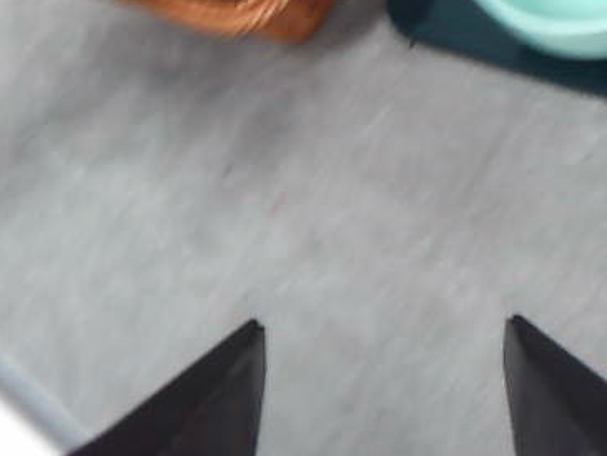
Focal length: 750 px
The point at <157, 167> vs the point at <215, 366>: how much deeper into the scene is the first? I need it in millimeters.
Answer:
346 millimeters
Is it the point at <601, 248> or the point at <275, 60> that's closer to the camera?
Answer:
the point at <601, 248>
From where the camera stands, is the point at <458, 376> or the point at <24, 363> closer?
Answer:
the point at <458, 376>
